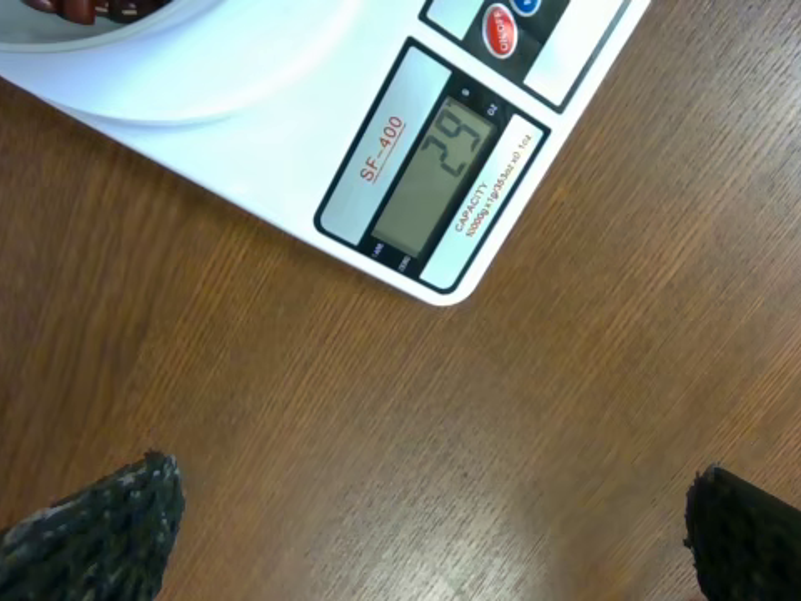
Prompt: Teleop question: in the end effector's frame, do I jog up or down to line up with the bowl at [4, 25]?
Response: up

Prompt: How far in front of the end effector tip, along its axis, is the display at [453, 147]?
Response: about 0.114 m

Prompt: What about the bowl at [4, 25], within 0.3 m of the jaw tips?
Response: yes

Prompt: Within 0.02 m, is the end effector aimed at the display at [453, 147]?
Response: no

